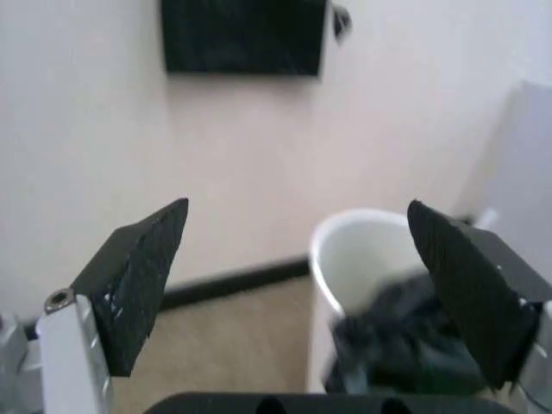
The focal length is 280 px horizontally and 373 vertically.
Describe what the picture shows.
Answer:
A blurry view between two black gripper fingers shows a white, round-rimmed container with dark, crumpled material at it, standing near a pale wall with a dark baseboard and a dark rectangular object on it.
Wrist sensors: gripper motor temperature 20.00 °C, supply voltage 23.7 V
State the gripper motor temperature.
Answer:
20.00 °C
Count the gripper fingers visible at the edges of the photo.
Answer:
There are two gripper fingers visible.
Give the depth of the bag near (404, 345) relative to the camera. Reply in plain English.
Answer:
As far as I can tell, the bag near (404, 345) is 280 millimeters from the camera.
